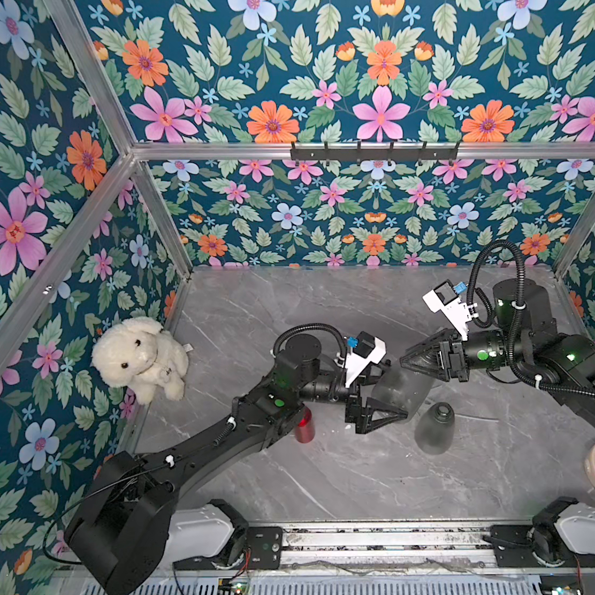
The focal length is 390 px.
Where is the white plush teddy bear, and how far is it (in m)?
(138, 355), 0.836 m
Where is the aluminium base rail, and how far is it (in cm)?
(285, 550), 76.2 cm
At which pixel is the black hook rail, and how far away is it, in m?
(327, 154), 0.943 m
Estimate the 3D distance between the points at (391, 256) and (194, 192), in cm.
59.8
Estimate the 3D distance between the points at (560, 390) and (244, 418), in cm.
42.8
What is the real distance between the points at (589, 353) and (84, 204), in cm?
94.8
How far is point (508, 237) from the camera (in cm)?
119.0
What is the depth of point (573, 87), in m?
0.851
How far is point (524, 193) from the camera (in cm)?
106.7
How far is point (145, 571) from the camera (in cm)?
43.9
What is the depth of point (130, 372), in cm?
84.1
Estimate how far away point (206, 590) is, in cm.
71.4
